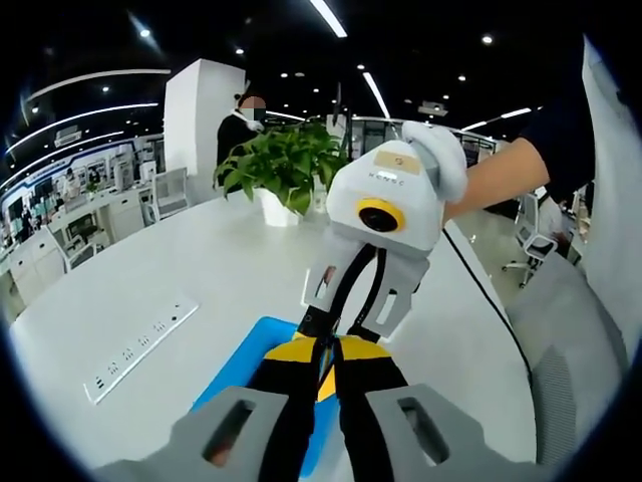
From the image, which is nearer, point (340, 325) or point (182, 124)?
point (340, 325)

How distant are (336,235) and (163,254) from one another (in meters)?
0.56

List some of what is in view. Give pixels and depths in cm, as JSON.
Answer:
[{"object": "plant", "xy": [286, 166], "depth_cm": 52.5}]

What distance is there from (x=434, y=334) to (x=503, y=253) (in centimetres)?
299.9

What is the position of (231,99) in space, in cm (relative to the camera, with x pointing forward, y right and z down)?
(257.3, -149.2, -226.3)

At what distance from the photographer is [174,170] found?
1717mm

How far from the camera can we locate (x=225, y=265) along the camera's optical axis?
1.464 ft

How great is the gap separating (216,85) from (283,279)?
3372 millimetres

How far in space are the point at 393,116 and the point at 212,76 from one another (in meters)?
4.70

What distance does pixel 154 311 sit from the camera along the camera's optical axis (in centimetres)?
28.2

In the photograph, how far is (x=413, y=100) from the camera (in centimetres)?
413.4

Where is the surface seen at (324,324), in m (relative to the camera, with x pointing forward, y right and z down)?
(0.142, 0.000, 0.058)

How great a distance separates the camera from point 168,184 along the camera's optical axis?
175.4cm

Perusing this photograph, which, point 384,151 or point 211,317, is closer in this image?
point 384,151

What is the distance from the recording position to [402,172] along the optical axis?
0.322ft

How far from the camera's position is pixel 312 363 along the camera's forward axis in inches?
3.20

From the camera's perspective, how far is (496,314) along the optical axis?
0.969 ft

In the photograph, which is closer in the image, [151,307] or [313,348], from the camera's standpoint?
[313,348]
